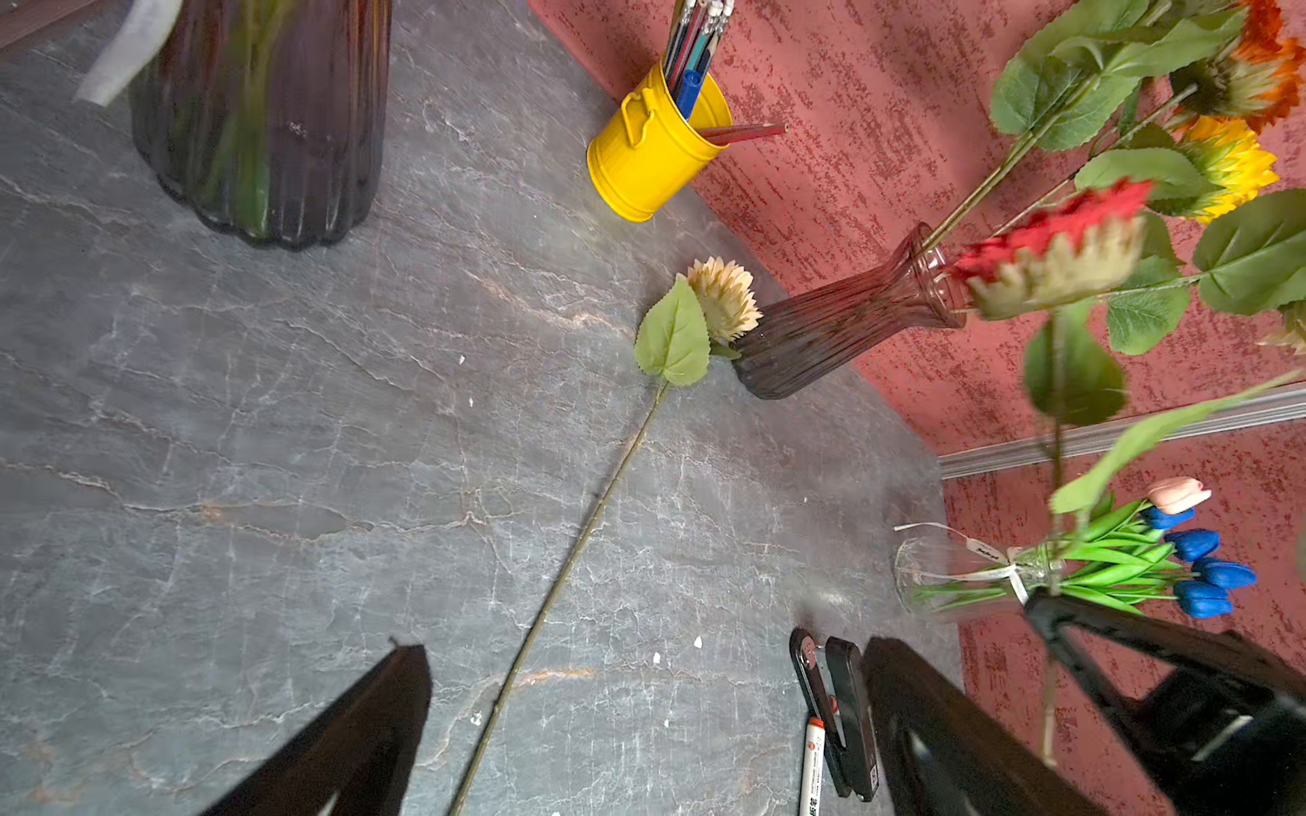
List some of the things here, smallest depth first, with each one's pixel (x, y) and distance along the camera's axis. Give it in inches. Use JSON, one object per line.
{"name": "clear glass vase", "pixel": [265, 118], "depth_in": 7.7}
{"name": "blue pen", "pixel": [692, 81], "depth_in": 14.3}
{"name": "yellow metal bucket", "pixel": [647, 152], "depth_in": 16.2}
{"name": "white marker", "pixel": [811, 785], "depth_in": 16.6}
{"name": "black stapler", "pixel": [849, 753], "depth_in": 17.7}
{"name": "yellow artificial flower", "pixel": [726, 298], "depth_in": 17.7}
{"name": "clear glass vase", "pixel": [797, 341], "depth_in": 18.9}
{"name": "pink artificial tulip", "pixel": [1173, 496], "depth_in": 19.6}
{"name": "clear glass vase", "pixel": [937, 576], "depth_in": 24.2}

